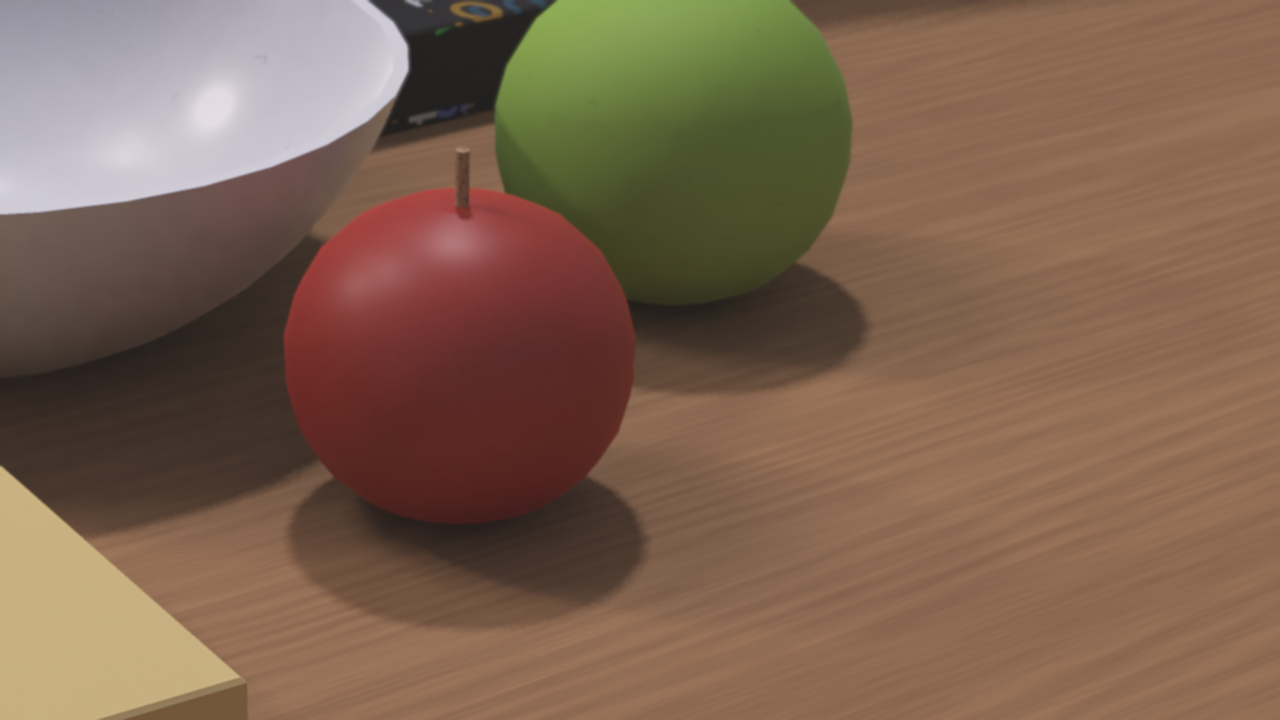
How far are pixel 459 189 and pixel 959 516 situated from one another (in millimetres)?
109

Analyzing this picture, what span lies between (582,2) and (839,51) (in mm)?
190

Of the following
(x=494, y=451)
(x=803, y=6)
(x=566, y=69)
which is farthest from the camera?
(x=803, y=6)

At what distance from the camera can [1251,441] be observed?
1.990ft

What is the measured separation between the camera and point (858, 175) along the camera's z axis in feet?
2.403

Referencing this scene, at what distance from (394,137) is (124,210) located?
7.52 inches

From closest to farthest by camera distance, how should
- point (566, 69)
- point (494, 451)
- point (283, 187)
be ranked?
point (494, 451) < point (283, 187) < point (566, 69)

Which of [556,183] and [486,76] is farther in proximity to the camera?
[486,76]

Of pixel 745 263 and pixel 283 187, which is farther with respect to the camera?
pixel 745 263

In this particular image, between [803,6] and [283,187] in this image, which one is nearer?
[283,187]

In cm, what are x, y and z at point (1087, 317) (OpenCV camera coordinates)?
(9.3, -0.9, 66.0)

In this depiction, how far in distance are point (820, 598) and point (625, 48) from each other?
5.27 inches

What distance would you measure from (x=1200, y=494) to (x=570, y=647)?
0.132 metres

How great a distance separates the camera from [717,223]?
2.046 ft

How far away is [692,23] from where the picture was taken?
0.625 metres

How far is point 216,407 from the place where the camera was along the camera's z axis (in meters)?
0.605

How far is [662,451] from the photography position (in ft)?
1.948

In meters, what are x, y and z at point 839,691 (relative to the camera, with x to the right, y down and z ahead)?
(0.032, 0.054, 0.514)

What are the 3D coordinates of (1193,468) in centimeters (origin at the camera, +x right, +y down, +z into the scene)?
(10.4, 2.0, 59.5)

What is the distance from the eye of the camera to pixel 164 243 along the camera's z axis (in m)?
0.571

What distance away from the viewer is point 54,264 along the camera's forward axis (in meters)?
0.562

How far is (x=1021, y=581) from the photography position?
551 mm

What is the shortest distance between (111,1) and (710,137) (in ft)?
0.528
